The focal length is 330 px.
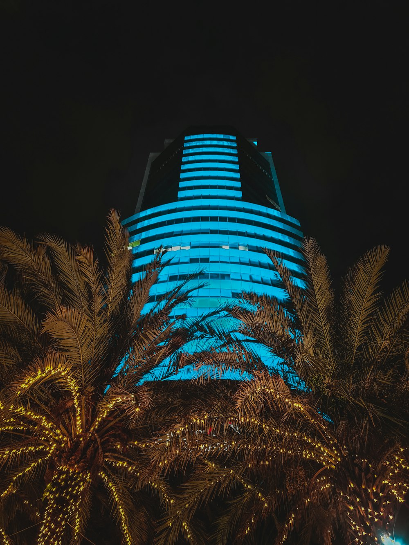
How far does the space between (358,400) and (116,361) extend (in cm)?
524

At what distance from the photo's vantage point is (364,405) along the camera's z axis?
5773mm

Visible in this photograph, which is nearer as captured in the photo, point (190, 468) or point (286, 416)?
point (286, 416)

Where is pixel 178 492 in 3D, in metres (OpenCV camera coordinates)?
(-0.76, 6.36, 9.59)

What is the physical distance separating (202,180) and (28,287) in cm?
4053

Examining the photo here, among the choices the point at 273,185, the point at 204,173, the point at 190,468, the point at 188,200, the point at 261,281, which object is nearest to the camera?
the point at 190,468

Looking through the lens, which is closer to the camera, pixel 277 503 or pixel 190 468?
pixel 277 503

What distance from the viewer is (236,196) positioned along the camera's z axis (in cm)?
4394

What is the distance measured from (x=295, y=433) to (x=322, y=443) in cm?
67

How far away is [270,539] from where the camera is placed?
32.9 feet

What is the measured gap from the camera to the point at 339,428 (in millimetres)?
6477

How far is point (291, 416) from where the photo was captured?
23.1 ft

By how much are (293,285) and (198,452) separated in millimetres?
4340

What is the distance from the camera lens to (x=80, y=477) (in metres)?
6.64

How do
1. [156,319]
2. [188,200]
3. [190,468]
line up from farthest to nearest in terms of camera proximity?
[188,200] → [190,468] → [156,319]

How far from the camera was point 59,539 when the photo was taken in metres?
6.15

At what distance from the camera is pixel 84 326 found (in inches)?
257

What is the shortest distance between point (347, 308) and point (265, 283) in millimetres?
25475

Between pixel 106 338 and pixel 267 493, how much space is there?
533cm

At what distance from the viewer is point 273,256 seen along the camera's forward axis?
27.1 ft

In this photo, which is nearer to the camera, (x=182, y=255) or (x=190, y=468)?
(x=190, y=468)

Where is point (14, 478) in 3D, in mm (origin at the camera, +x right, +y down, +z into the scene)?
(-4022, 4374, 7051)

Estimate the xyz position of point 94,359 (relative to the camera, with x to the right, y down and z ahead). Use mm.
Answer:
(-2401, 1898, 7238)
